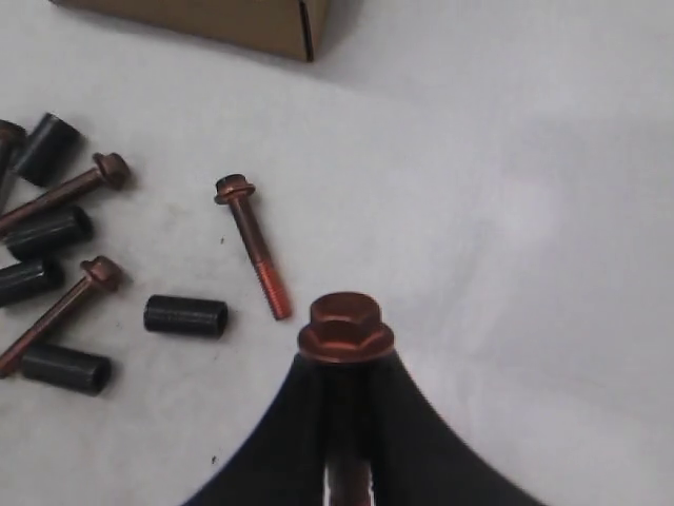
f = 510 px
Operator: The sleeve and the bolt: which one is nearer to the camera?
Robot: The bolt sits closer.
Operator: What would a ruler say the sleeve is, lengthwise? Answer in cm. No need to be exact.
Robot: Around 4 centimetres long.
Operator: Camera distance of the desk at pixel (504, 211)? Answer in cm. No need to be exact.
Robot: Its depth is about 25 centimetres.
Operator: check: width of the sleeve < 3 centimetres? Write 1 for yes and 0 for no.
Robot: 1
